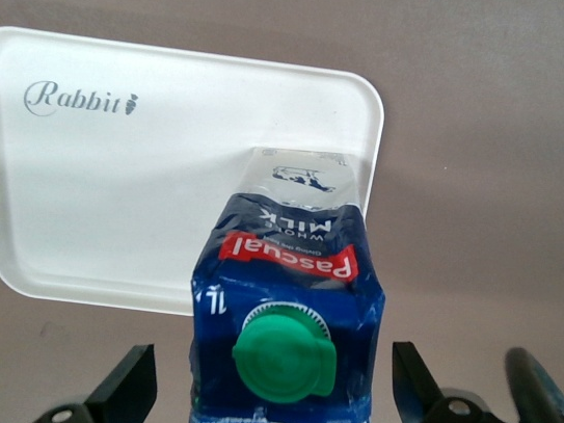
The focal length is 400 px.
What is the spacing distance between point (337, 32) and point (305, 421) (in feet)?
0.838

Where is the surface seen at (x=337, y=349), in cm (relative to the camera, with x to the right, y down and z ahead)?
(1.9, 4.8, 13.9)

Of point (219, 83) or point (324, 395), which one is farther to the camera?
point (219, 83)

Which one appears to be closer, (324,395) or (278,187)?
(324,395)

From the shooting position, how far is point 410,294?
0.359 m

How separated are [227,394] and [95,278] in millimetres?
260

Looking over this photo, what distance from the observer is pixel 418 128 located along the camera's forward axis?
1.021 ft

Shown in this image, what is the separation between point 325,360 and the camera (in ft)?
0.452

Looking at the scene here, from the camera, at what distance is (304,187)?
23.2 centimetres

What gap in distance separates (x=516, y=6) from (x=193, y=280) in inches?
11.75

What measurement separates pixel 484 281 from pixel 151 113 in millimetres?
317

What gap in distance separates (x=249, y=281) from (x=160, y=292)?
246 mm

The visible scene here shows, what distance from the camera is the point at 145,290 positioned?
0.364m

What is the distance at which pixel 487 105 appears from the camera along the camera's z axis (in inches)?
11.94

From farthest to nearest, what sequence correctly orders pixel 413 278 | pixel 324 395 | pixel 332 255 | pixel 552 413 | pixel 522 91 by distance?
pixel 413 278 → pixel 522 91 → pixel 332 255 → pixel 324 395 → pixel 552 413

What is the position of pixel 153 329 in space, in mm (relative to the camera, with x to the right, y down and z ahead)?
(-119, 109, 378)

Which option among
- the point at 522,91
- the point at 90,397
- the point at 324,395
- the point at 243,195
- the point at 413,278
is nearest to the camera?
the point at 90,397

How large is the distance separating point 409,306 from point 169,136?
0.836 ft

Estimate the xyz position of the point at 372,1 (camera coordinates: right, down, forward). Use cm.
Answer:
(6.5, -15.2, 28.3)

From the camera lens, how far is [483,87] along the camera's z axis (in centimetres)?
29.9

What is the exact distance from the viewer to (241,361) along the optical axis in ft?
0.461

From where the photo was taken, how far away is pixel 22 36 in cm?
29.7
